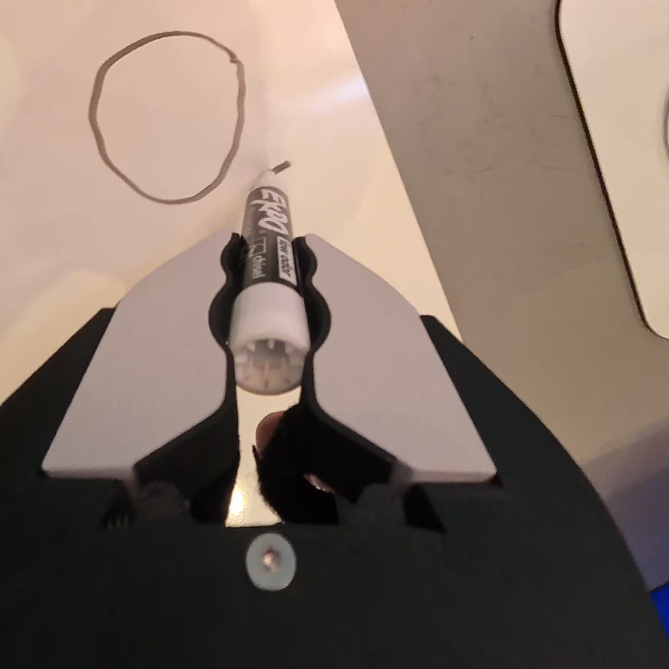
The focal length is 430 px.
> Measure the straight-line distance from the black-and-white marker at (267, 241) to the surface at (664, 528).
Roughly 36.8 centimetres
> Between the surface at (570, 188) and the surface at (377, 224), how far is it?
Roughly 11.7 centimetres
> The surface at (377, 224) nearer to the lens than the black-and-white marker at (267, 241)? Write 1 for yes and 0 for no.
0
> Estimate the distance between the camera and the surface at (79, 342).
Roughly 8.0 centimetres
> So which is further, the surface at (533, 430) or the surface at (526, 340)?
The surface at (526, 340)
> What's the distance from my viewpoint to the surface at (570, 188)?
Roughly 24.4 centimetres
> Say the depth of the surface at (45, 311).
Roughly 16.2 centimetres
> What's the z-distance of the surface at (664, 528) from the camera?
Roughly 35.1 centimetres
